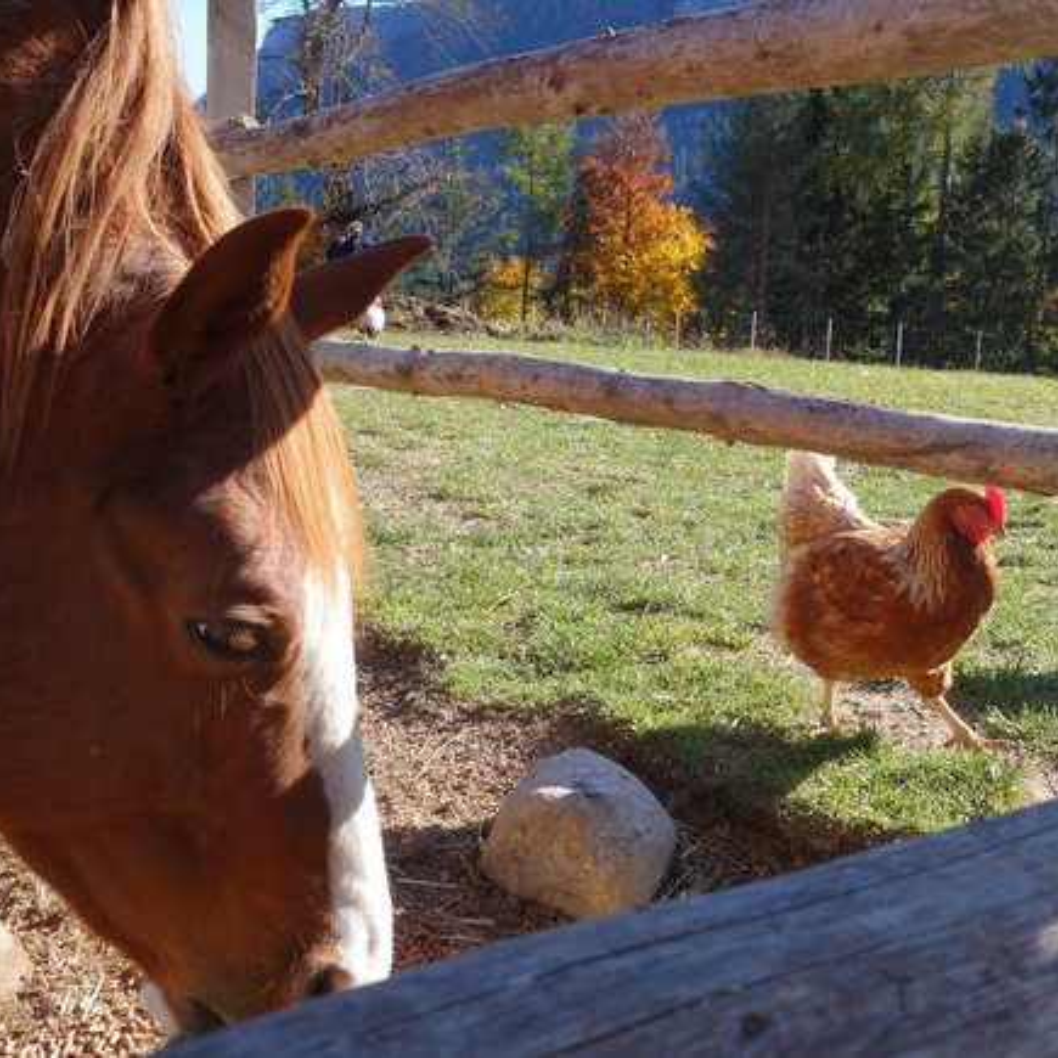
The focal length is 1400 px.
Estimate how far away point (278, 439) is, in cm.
89.2
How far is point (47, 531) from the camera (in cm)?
87.9
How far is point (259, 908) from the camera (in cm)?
90.8
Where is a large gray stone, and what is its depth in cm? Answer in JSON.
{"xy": [580, 837], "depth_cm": 161.2}
